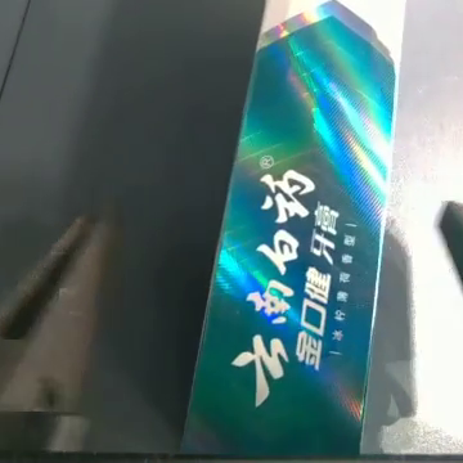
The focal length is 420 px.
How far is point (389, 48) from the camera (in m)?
0.107
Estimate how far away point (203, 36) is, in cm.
16.6
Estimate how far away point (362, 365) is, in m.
0.093
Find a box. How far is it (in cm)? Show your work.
Position in the image: (305, 257)
Edges: (224, 222), (383, 239)
Size in the image = √((383 − 224)² + (239 − 222)²) = 160 px
Real size ≈ 3.7 cm
Depth = focal length × real size ÷ size in the image = 420 × 3.7 ÷ 160 = 9.7 cm
